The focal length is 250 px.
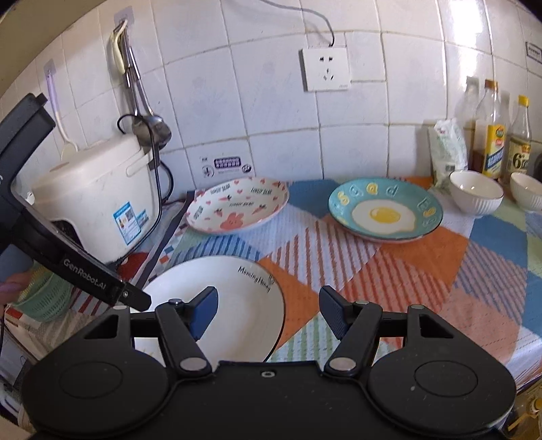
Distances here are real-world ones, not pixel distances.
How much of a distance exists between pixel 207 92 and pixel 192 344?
52.1 centimetres

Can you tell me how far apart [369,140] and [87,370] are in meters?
0.561

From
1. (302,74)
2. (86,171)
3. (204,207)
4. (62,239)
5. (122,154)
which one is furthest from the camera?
(204,207)

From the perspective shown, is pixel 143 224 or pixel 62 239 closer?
pixel 62 239

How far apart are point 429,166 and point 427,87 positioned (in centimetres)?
18.7

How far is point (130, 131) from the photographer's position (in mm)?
475

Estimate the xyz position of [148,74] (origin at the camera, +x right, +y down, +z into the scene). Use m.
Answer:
(-0.272, -0.359, 0.424)

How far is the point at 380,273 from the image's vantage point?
0.308 meters

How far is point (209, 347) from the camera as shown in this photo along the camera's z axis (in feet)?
0.839

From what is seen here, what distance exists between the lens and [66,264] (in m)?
0.134

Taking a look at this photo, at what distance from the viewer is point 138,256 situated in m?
0.428

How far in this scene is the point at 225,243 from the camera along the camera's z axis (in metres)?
0.415

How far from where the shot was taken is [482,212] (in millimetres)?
325

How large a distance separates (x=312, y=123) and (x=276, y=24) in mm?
224

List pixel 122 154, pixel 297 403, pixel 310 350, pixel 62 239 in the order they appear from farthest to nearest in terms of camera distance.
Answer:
pixel 122 154 > pixel 310 350 > pixel 62 239 > pixel 297 403

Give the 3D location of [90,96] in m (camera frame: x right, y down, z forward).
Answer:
(-0.464, -0.359, 0.445)

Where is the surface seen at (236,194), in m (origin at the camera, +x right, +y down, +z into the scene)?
(-0.074, -0.091, 0.540)

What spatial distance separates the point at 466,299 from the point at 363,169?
1.209ft

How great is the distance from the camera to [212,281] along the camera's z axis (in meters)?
0.324

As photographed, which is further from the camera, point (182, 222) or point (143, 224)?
point (182, 222)

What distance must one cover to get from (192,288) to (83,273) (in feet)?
0.596

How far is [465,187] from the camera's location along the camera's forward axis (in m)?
0.386
